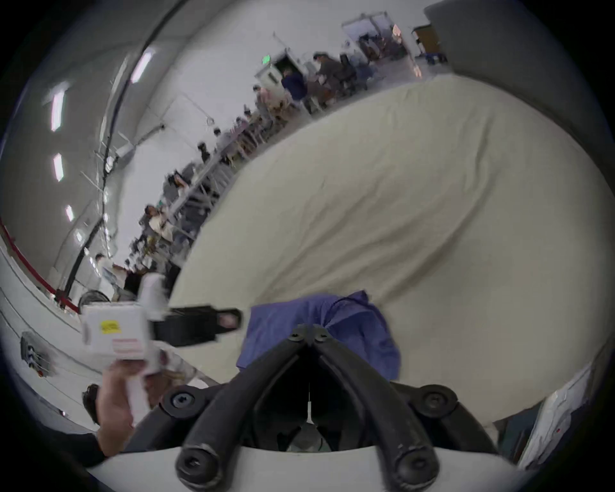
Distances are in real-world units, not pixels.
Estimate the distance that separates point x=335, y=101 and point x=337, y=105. 1.2 feet.
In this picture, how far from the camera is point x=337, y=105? 9.8 feet.
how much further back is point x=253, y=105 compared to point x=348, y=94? 7.3 feet.
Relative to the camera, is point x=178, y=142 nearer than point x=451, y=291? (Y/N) N.
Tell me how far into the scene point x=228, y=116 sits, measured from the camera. 18.3 feet.
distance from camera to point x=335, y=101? 10.4 feet.
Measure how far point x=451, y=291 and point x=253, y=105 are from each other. 25.1 feet.
